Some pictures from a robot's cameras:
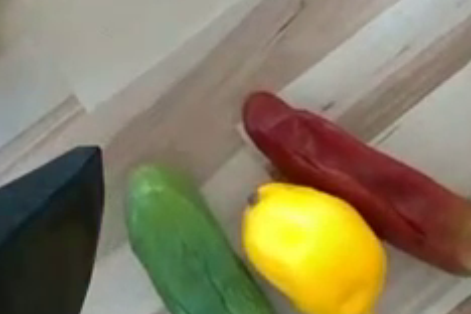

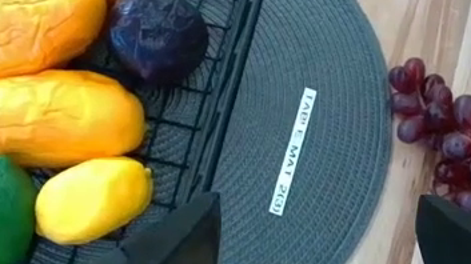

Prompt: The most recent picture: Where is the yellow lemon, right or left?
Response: Left

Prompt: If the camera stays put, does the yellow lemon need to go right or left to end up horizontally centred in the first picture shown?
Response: Left

